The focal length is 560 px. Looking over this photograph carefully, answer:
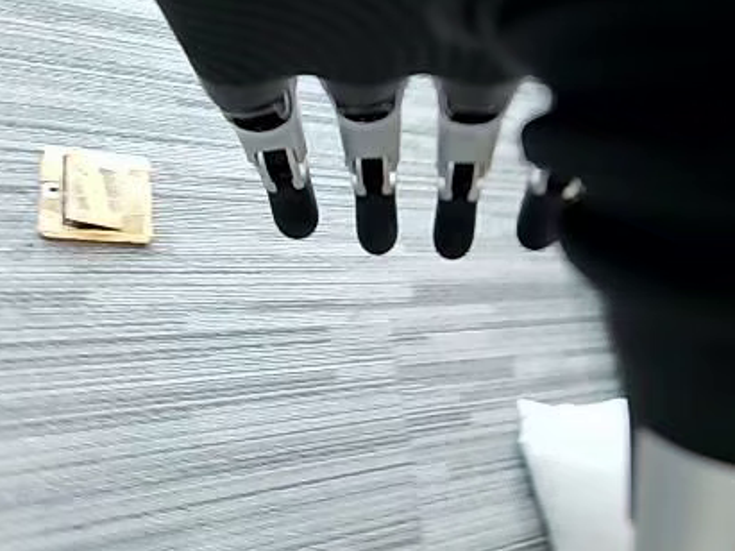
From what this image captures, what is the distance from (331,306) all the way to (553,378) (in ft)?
1.184

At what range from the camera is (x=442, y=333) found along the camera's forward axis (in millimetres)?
770

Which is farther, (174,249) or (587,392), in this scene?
(587,392)

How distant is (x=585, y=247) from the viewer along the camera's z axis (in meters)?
0.062

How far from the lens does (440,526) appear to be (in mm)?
677

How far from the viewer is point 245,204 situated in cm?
72.2

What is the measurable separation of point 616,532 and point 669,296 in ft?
2.453

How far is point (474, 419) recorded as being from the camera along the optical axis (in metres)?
0.746

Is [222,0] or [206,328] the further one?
[206,328]

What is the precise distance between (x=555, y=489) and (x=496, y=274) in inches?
12.90

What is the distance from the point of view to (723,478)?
0.054 meters

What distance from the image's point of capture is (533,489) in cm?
74.3

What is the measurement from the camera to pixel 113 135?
2.254 feet

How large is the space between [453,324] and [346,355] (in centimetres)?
16.7

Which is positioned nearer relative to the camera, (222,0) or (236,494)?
(222,0)

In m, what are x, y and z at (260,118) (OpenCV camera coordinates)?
(-0.022, -0.033, 0.129)

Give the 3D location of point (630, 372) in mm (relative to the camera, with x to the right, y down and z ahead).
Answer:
(31, 12, 62)

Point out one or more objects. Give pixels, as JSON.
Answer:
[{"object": "white cushion", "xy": [589, 546]}, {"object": "small brass floor plate", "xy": [97, 195]}]
